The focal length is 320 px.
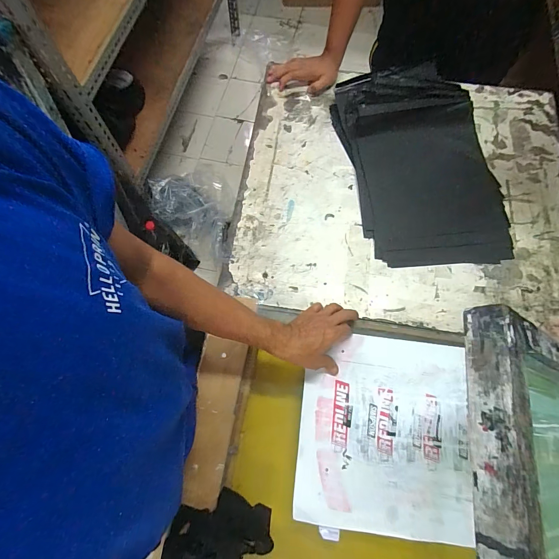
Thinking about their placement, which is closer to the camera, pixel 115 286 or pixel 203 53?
pixel 115 286

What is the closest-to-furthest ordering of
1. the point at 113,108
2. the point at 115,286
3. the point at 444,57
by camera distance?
the point at 115,286 < the point at 444,57 < the point at 113,108

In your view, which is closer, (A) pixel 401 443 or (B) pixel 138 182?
(A) pixel 401 443

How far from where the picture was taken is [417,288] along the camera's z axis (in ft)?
2.028

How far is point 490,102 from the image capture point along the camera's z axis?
0.764 meters

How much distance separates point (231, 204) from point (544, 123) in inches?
47.29

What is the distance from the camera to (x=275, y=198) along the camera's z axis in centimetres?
68.3

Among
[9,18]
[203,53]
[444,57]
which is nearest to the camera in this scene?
[9,18]

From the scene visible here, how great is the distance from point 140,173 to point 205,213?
286mm

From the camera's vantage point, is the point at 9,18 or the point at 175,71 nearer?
the point at 9,18

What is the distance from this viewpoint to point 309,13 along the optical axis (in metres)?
1.897

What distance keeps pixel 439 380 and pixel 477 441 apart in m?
0.324

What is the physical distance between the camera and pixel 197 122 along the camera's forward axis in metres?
1.743

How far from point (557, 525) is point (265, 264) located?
1.718 ft

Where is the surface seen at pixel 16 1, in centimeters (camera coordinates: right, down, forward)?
(-50.8, -53.8, 62.1)

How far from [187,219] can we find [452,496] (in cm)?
124.4

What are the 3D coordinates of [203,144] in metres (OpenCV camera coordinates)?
(-0.399, -0.707, 1.686)

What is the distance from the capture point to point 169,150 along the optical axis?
5.311ft

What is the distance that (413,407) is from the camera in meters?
0.538

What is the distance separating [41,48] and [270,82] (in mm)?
505

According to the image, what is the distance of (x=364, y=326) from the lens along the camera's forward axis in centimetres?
58.9

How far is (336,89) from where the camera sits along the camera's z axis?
2.408 ft

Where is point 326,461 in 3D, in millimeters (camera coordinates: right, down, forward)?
(76, 291, 513)
